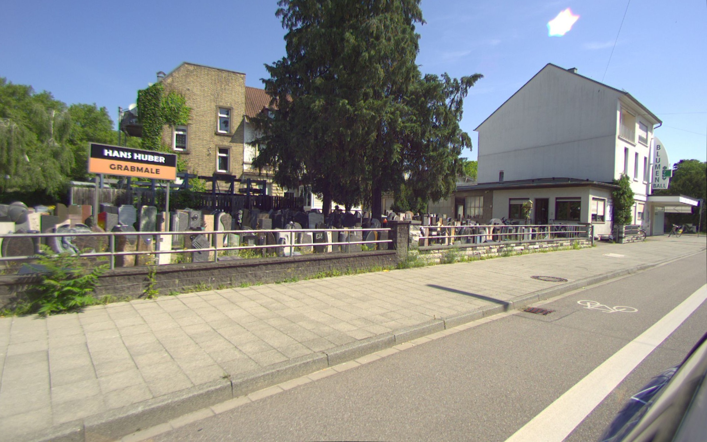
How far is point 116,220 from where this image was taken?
1583cm

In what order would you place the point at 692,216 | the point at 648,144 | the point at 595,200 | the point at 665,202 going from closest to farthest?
the point at 595,200 → the point at 648,144 → the point at 665,202 → the point at 692,216

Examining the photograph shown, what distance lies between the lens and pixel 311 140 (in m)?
13.5

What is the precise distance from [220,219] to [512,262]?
923cm

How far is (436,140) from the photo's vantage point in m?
13.8

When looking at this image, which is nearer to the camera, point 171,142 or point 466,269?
point 466,269

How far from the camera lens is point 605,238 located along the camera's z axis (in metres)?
21.9

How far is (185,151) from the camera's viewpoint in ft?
92.3

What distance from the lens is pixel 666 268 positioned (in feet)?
37.8

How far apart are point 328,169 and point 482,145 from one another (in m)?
27.3

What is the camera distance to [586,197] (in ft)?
74.1

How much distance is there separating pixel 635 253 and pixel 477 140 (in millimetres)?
23033

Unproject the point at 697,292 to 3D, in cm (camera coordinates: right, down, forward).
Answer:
(731, 152, 766)

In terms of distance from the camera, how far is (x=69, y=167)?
1080 cm

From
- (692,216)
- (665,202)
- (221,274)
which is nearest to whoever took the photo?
(221,274)

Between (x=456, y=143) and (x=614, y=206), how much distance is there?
18.3m

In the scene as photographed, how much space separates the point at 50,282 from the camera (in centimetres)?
466

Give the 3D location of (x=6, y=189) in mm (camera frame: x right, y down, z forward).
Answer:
(-32090, -2439, 34217)

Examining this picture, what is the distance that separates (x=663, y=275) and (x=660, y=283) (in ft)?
6.41

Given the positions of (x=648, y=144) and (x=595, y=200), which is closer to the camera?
(x=595, y=200)

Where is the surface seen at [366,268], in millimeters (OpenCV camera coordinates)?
(404, 1115, 8226)

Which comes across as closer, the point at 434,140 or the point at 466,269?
the point at 466,269

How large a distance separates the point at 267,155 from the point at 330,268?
10.4 m
